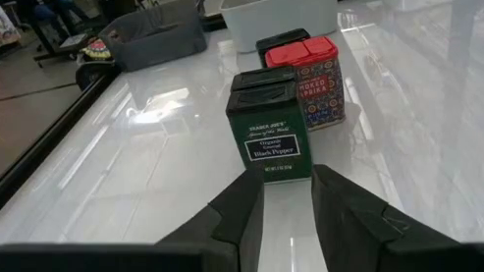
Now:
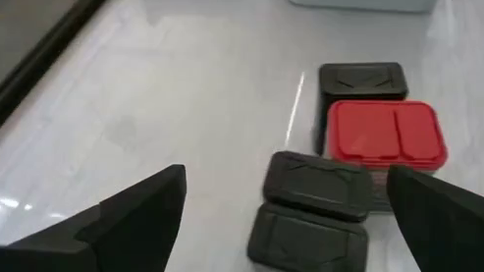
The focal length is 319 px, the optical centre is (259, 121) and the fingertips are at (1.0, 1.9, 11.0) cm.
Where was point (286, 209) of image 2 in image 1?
[246, 89]
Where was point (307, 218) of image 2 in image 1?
[259, 88]
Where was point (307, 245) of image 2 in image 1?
[261, 96]
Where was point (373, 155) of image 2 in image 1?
[293, 59]
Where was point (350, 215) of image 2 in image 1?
[284, 80]
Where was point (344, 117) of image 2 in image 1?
[273, 52]
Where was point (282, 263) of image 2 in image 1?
[247, 106]
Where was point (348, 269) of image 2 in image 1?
[286, 96]
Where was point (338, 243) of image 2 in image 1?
[278, 90]
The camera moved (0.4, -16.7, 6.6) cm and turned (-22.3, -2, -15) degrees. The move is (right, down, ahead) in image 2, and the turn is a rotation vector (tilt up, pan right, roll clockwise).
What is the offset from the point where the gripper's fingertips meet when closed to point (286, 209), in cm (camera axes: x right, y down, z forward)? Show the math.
Same point in image 1: (246, 89)
Lens distortion: small
Without the rotation = (246, 89) rotated by (22.3, 2, 15) degrees = (284, -48)
Parallax in y = -48 − 209 = -257 px
Pixels from centre = -48 − 121 = -169 px
Depth = (focal length × move down − pixels from centre × move ahead) / parallax = (319 × (-16.7) − (-169) × 6.6) / (-257) = (-5327.3 − (-1115.4)) / (-257) = -4211.9 / (-257) = 16.4 cm
Right of the camera = (x − centre x) × depth / focal length = (286 − 259) × 16.4 / 319 = 1.4 cm
Down from the camera = (y − centre y) × depth / focal length = (209 − 121) × 16.4 / 319 = 4.5 cm
Offset = (right, down, depth) − fingertips = (1.4, 4.5, 16.4) − (1.0, 1.9, 11.0) = (0.4, 2.6, 5.4) cm
Is that point where the fingertips would close? no
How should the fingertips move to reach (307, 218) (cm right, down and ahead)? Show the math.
Same point in image 1: (259, 88)
Lens distortion: small
Without the rotation = (259, 88) rotated by (22.3, 2, 15) degrees = (298, -46)
Parallax in y = -46 − 218 = -264 px
Pixels from centre = -46 − 121 = -167 px
Depth = (focal length × move down − pixels from centre × move ahead) / parallax = (319 × (-16.7) − (-167) × 6.6) / (-264) = (-5327.3 − (-1102.2)) / (-264) = -4225.1 / (-264) = 16.0 cm
Right of the camera = (x − centre x) × depth / focal length = (307 − 259) × 16.0 / 319 = 2.4 cm
Down from the camera = (y − centre y) × depth / focal length = (218 − 121) × 16.0 / 319 = 4.9 cm
Offset = (right, down, depth) − fingertips = (2.4, 4.9, 16.0) − (1.0, 1.9, 11.0) = (1.4, 3.0, 5.0) cm
Is that point where the fingertips would close? no
